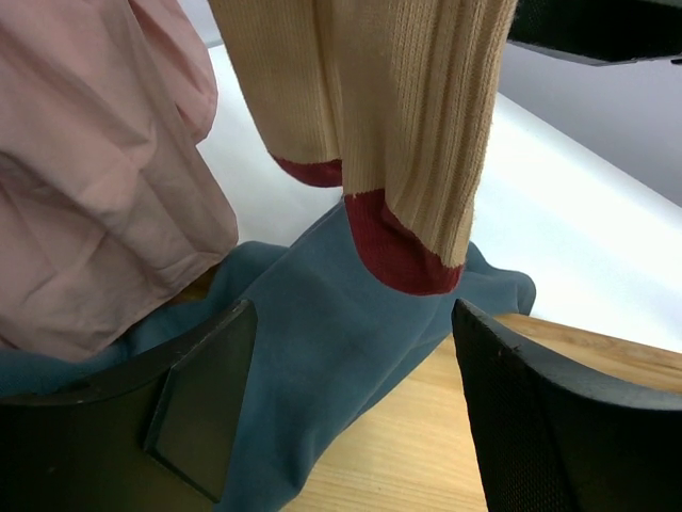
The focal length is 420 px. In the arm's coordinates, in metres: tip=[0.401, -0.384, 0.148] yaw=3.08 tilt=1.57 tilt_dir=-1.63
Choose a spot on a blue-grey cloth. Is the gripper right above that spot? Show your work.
Blue-grey cloth: at (339, 336)
Going straight down, the gripper lands at: (321, 381)
Offset right in the picture ≈ 0.007 m
Offset up in the picture ≈ 0.026 m
Picture right, in the arm's axes = (cos(yaw), sin(yaw)) = (cos(3.08), sin(3.08)) = (-0.998, 0.062)
Picture up, in the arm's axes = (-sin(yaw), cos(yaw)) = (-0.062, -0.998)
Move = offset right · picture right + offset up · picture up = 0.007 · (-0.998, 0.062) + 0.026 · (-0.062, -0.998) = (-0.009, -0.026) m
Goal = tip + move = (0.401, -0.384) + (-0.009, -0.026) = (0.392, -0.410) m
Distance to move = √((-0.009)² + (-0.026)²) = 0.028 m
Lined up (within 0.02 m)? 0.028 ≥ 0.02, so no
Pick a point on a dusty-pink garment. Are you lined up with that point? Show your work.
Dusty-pink garment: at (117, 216)
Going straight down, the gripper lands at: (321, 381)
Offset right in the picture ≈ -0.082 m
Offset up in the picture ≈ 0.018 m
Picture right, in the arm's axes = (cos(yaw), sin(yaw)) = (cos(3.08), sin(3.08)) = (-0.998, 0.062)
Picture up, in the arm's axes = (-sin(yaw), cos(yaw)) = (-0.062, -0.998)
Move = offset right · picture right + offset up · picture up = -0.082 · (-0.998, 0.062) + 0.018 · (-0.062, -0.998) = (0.081, -0.023) m
Goal = tip + move = (0.401, -0.384) + (0.081, -0.023) = (0.482, -0.407) m
Distance to move = √(0.081² + (-0.023)²) = 0.084 m
Lined up (within 0.02 m)? 0.084 ≥ 0.02, so no
